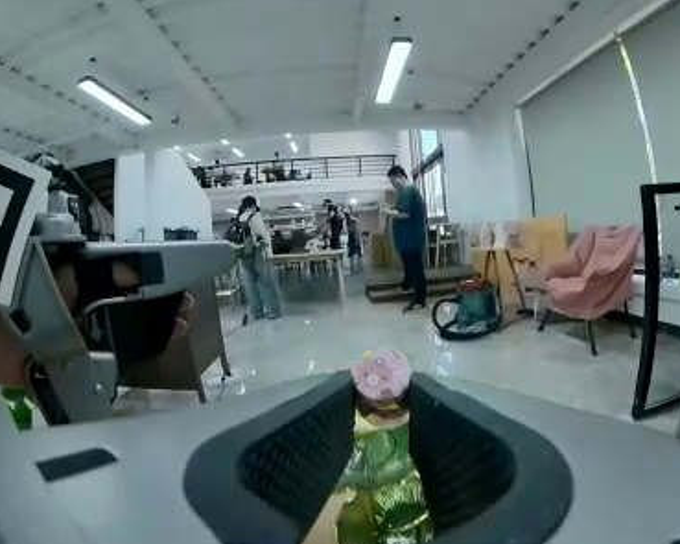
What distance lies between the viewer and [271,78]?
2894 mm

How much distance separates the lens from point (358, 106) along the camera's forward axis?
3427 mm

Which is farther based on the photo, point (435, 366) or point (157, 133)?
point (157, 133)

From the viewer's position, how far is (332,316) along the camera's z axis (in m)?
3.400

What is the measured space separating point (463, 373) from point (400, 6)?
2.961 meters

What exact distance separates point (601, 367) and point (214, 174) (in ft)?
22.102

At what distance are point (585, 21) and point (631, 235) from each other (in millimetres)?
2002

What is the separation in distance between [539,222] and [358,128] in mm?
2954

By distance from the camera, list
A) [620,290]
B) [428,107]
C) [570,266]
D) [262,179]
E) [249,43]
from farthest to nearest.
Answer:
1. [262,179]
2. [428,107]
3. [249,43]
4. [570,266]
5. [620,290]

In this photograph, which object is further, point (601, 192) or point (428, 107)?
point (428, 107)

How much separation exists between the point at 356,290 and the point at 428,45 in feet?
12.259

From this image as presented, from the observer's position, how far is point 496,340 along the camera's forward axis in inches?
81.22

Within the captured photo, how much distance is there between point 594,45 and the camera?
1.382m

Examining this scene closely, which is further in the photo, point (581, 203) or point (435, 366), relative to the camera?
point (581, 203)

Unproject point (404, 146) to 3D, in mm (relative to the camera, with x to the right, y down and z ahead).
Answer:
(1302, -2591, 5285)

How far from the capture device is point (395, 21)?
1.914 meters

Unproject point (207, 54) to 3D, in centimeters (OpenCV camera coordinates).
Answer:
(-145.9, -217.9, 229.0)

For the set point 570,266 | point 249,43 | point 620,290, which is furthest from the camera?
point 249,43

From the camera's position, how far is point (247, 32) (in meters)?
2.035

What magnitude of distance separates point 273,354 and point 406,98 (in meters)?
3.719

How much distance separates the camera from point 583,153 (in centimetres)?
208.5

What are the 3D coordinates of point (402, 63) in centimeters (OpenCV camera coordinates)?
(54.6, -195.7, 214.7)

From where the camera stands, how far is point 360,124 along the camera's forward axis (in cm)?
396.2
